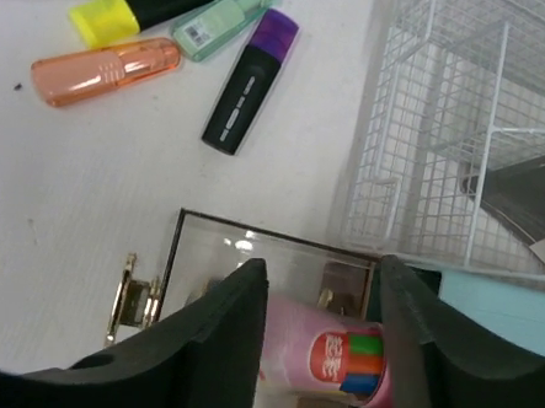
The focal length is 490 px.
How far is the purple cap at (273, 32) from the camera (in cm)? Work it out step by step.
Actual size ≈ 2.5 cm
Opposite edges: (259, 25), (291, 43)
Size in pixels = √((291 - 259)² + (43 - 25)²) = 37 px
Distance = focal length · actual size / size in pixels = 490 · 2.5 / 37 = 33.1 cm
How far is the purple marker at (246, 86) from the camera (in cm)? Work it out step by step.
Actual size ≈ 10.5 cm
Opposite edges: (215, 148), (284, 15)
Size in pixels = √((284 - 215)² + (148 - 15)²) = 150 px
Distance = focal length · actual size / size in pixels = 490 · 10.5 / 150 = 34.3 cm
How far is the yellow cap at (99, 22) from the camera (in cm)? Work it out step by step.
Actual size ≈ 3.2 cm
Opposite edges: (79, 30), (131, 10)
Size in pixels = √((131 - 79)² + (30 - 10)²) = 56 px
Distance = focal length · actual size / size in pixels = 490 · 3.2 / 56 = 28.0 cm
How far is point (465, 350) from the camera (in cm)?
7.8
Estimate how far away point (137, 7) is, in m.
0.30
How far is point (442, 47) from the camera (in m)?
0.41
